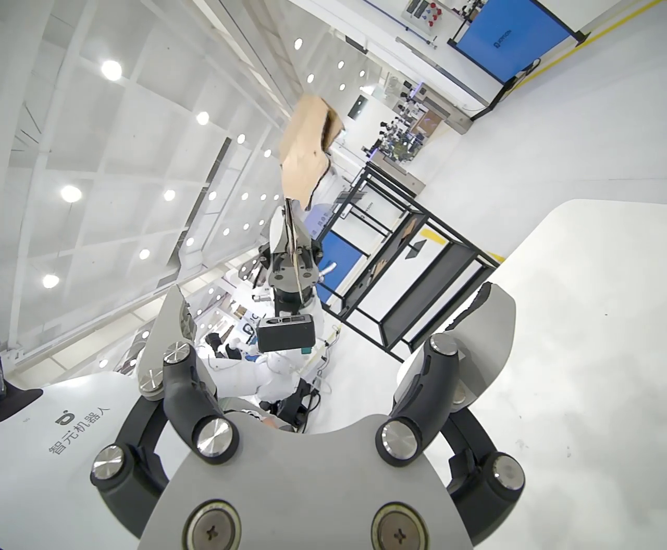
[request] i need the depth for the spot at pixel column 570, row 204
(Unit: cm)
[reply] 48.3 cm.
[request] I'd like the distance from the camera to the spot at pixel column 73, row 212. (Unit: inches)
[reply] 121.3 in.
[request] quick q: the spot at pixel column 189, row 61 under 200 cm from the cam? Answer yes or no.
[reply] No.
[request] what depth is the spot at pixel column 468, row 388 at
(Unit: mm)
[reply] 76 mm.
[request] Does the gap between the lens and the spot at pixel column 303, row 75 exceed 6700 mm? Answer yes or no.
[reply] No.
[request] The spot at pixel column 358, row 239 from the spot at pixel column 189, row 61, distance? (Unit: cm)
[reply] 356.1 cm.
